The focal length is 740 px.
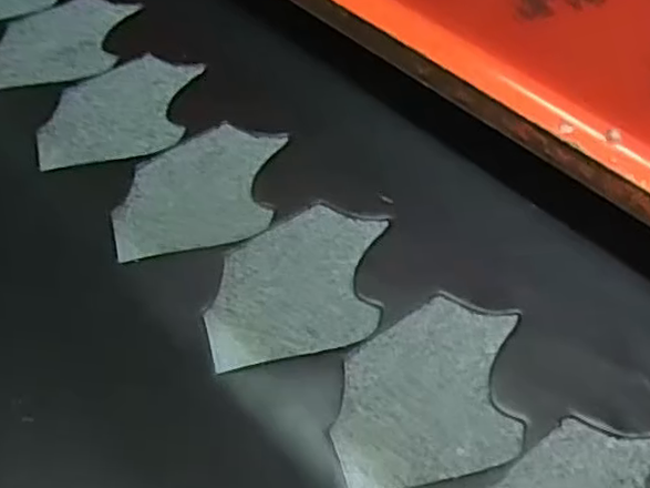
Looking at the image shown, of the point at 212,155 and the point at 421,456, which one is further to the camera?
the point at 212,155

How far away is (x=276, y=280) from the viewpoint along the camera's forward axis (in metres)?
0.466

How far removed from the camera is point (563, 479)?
0.392 meters

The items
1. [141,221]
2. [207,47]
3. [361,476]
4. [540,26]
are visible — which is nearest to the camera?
[361,476]

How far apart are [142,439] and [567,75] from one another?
0.328 meters

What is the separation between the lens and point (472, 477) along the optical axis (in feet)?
1.287

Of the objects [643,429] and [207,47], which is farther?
[207,47]

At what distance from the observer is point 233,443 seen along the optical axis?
1.317 feet

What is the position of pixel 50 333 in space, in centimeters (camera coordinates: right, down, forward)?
(-23.7, 7.7, 63.2)

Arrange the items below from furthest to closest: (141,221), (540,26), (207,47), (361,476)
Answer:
(207,47) → (141,221) → (540,26) → (361,476)

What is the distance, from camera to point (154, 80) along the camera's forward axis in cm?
57.0

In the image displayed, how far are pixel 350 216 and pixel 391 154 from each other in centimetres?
5.7

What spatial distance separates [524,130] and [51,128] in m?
0.329

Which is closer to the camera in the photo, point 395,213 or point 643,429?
point 643,429

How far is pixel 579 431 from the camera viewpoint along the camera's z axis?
408mm

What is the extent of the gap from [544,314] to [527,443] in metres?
0.086

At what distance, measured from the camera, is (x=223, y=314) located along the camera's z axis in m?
0.447

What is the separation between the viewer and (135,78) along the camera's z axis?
1.872 ft

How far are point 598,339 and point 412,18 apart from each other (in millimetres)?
245

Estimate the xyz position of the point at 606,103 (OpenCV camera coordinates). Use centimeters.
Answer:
(16.8, -8.3, 44.0)

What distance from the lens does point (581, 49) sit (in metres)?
0.432

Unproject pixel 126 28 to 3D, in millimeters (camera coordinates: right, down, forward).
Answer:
(-165, -179, 610)

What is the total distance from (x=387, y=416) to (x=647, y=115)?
0.227m
